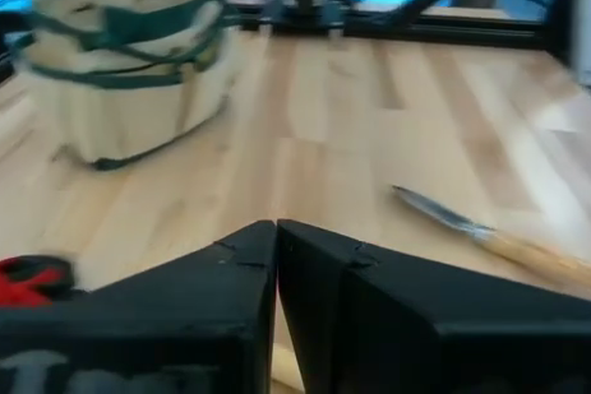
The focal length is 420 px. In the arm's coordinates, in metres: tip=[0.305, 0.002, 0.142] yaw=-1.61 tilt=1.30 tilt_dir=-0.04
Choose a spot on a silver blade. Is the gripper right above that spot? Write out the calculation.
Silver blade: at (458, 222)
Going straight down, the gripper lands: below the picture
Gap right in the picture ~ 0.160 m
Gap up in the picture ~ 0.157 m
Picture right, in the arm's axes = (cos(yaw), sin(yaw)) = (cos(-1.61), sin(-1.61)) = (-0.039, -0.999)
Picture up, in the arm's axes = (-sin(yaw), cos(yaw)) = (0.999, -0.039)
Move = gap right * picture right + gap up * picture up = 0.160 * (-0.039, -0.999) + 0.157 * (0.999, -0.039) = (0.151, -0.166) m
Goal = tip + move = (0.305, 0.002) + (0.151, -0.166) = (0.456, -0.164) m
Distance to move = sqrt(0.151**2 + (-0.166)**2) = 0.224 m
Lined up (within 0.02 m)? 0.224 >= 0.02, so no
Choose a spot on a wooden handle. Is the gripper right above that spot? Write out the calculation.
Wooden handle: at (552, 264)
Going straight down, the gripper lands: below the picture
Gap right in the picture ~ 0.201 m
Gap up in the picture ~ 0.109 m
Picture right, in the arm's axes = (cos(yaw), sin(yaw)) = (cos(-1.61), sin(-1.61)) = (-0.039, -0.999)
Picture up, in the arm's axes = (-sin(yaw), cos(yaw)) = (0.999, -0.039)
Move = gap right * picture right + gap up * picture up = 0.201 * (-0.039, -0.999) + 0.109 * (0.999, -0.039) = (0.101, -0.205) m
Goal = tip + move = (0.305, 0.002) + (0.101, -0.205) = (0.406, -0.203) m
Distance to move = sqrt(0.101**2 + (-0.205)**2) = 0.229 m
Lined up (within 0.02 m)? 0.229 >= 0.02, so no
